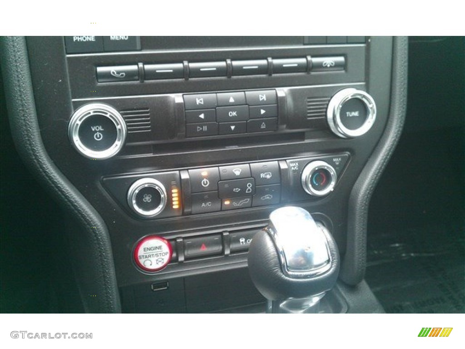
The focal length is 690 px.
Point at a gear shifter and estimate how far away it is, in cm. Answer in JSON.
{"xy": [293, 261], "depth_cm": 49.5}
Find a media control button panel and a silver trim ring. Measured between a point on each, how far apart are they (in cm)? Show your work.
Media control button panel: at (230, 113), depth ≈ 55.7 cm
Silver trim ring: at (90, 113), depth ≈ 52.7 cm
Difference in the image plane ≈ 10.7 cm
Depth difference = 55.7 - 52.7 = 3.0 cm
Distance = √(difference in the image plane² + depth difference²) = √(10.7² + 3.0²) = 11.1 cm
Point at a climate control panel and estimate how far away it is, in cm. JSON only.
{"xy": [227, 186], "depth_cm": 57.4}
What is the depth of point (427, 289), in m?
0.802
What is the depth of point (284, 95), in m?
0.570
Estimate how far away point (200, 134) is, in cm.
55.6
